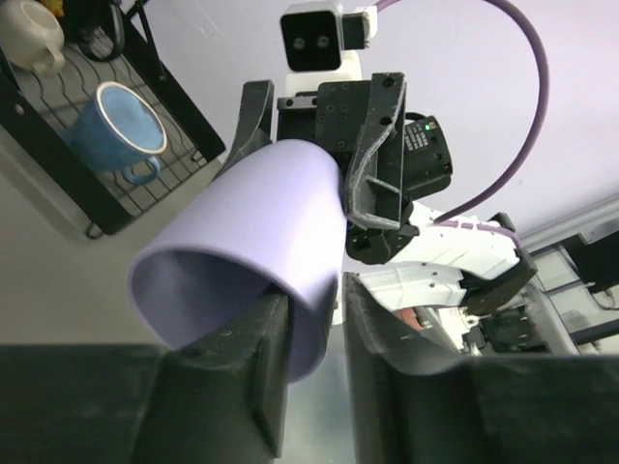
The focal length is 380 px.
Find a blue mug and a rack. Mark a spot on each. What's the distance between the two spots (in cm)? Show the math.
Blue mug: at (131, 121), depth ≈ 44.3 cm
Rack: at (75, 181), depth ≈ 41.5 cm
Gap in the image plane ≈ 8.9 cm
Depth gap = 44.3 - 41.5 = 2.8 cm
Straight-line distance = √(gap in the image plane² + depth gap²) = √(8.9² + 2.8²) = 9.3 cm
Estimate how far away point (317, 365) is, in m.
0.140
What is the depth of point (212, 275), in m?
0.171
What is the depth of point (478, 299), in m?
0.517
